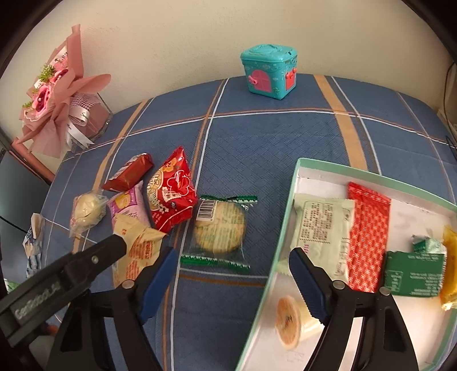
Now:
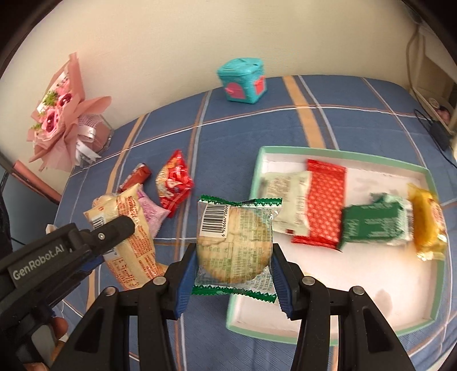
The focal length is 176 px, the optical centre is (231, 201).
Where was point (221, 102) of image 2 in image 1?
[240, 93]
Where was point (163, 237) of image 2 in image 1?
hidden
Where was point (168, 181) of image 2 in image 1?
[162, 190]
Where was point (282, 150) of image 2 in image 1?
[323, 166]
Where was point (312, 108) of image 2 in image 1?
[351, 116]
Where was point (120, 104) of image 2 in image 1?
[122, 85]
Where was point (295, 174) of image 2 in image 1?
[335, 202]
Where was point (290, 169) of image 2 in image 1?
[327, 191]
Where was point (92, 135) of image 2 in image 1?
[85, 118]
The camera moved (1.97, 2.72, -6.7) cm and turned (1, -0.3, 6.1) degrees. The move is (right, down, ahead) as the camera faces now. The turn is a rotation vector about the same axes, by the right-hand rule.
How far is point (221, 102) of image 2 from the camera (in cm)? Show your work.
Match in image 1: (240, 93)
Lens distortion: too large to triangulate
Depth ≈ 35.2 cm
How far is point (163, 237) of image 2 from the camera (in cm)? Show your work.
Match in image 1: hidden, so can't triangulate
Depth ≈ 24.7 cm
